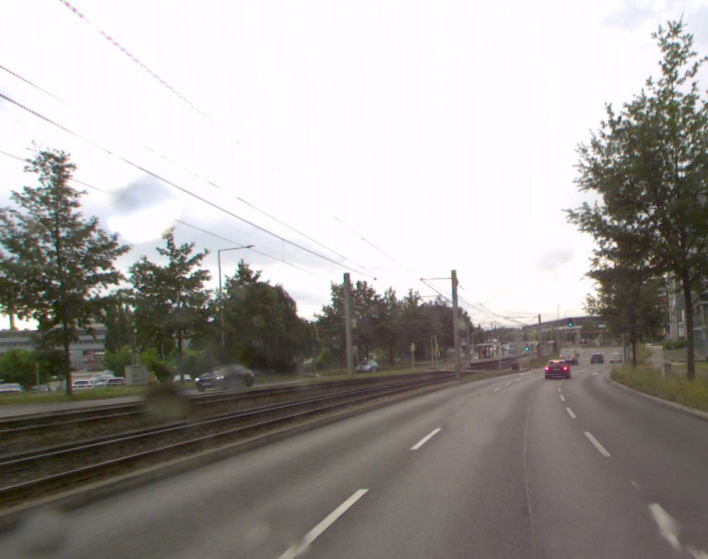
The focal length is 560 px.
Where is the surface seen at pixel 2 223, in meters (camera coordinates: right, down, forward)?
(-17.85, -2.52, 36.76)

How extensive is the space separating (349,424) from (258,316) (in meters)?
40.0

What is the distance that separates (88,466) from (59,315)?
25.2 m

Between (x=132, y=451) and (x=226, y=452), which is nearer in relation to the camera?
(x=226, y=452)

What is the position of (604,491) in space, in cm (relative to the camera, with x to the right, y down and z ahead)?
(281, 236, 568)

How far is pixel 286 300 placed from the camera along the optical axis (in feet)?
212

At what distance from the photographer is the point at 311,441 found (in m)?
11.0

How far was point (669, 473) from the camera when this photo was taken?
6.29 meters

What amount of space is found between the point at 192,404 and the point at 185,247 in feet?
90.1

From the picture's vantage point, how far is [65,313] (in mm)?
33695

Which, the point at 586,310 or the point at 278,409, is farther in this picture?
the point at 586,310

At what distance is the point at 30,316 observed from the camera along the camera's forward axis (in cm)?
3392

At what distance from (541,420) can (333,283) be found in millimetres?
63005

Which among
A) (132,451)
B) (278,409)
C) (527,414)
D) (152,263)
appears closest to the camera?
(132,451)

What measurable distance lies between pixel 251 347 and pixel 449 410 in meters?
39.8

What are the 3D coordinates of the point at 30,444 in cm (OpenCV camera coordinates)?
(-566, 309, 1189)

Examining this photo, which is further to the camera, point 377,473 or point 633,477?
point 377,473

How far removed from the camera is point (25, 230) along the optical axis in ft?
117

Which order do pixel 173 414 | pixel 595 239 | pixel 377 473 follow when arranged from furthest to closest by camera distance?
pixel 595 239 > pixel 173 414 > pixel 377 473

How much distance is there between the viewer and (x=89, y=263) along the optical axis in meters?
35.9

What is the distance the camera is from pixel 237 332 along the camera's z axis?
53.5 meters

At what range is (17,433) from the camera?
12.8 meters

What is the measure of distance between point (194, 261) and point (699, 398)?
38.2 metres
